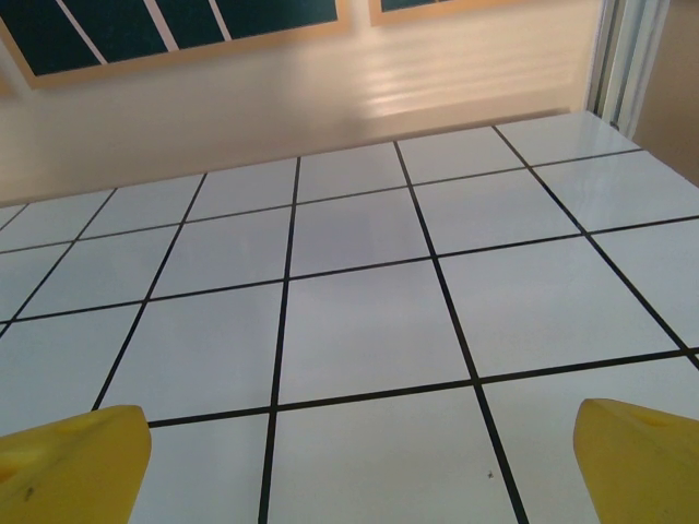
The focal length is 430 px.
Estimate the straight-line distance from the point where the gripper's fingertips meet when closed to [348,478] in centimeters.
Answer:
10.4

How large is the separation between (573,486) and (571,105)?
42.9 centimetres

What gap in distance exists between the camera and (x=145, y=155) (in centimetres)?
47.3

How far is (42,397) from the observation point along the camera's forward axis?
0.795 ft

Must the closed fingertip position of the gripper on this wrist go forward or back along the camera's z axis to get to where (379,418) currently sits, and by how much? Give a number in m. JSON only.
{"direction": "forward", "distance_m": 0.108}

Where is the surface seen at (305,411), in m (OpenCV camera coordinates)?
(-0.021, 0.070, 0.210)

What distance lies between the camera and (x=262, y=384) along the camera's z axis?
227 millimetres

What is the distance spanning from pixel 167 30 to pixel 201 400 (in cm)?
36.2

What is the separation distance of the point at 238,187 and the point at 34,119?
23.9 centimetres

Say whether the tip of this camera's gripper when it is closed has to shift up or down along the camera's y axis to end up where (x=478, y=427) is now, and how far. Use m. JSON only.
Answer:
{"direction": "down", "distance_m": 0.037}

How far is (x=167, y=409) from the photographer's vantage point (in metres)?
0.223

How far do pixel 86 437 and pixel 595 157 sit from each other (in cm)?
39.6

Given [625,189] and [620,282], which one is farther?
[625,189]

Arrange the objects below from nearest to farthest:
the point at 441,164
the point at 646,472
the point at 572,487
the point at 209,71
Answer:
the point at 646,472 → the point at 572,487 → the point at 441,164 → the point at 209,71

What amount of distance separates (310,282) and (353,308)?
4.1 centimetres

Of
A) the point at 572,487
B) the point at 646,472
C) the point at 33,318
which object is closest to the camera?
the point at 646,472

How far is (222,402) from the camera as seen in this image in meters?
0.222

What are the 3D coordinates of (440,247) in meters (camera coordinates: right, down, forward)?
(0.062, -0.013, 0.295)

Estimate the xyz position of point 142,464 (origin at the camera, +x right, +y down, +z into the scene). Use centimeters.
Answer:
(-4.5, 4.3, 9.2)

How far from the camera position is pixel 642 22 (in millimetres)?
397

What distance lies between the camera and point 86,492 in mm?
75

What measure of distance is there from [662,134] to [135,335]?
0.478 meters

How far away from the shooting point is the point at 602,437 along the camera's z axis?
8.3 centimetres

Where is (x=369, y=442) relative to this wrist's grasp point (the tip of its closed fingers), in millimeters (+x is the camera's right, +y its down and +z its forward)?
(7, 44, 99)

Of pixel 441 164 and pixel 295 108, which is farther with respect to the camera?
pixel 295 108

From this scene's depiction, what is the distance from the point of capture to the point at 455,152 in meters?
0.402

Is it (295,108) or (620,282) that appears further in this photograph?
(295,108)
